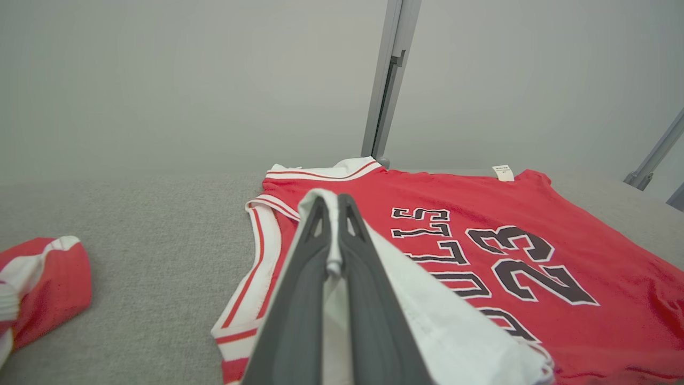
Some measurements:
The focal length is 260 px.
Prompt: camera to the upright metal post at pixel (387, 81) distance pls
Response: 615 millimeters.

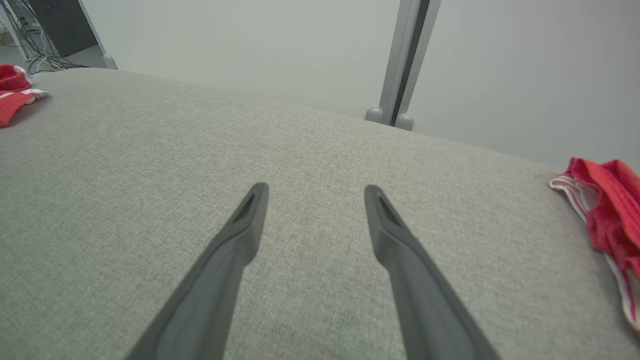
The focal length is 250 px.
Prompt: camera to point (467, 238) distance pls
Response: 167 millimeters.

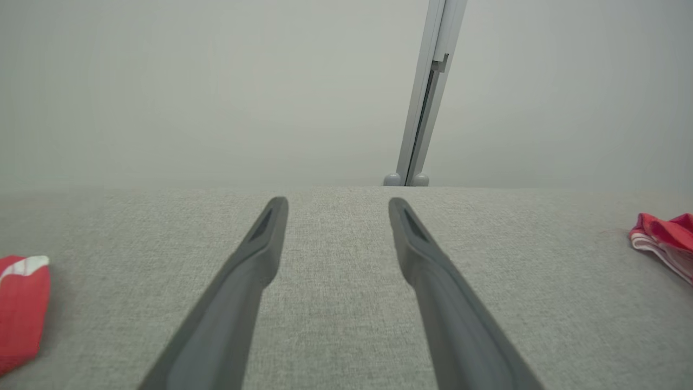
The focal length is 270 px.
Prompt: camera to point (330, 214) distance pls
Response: 259 millimeters.

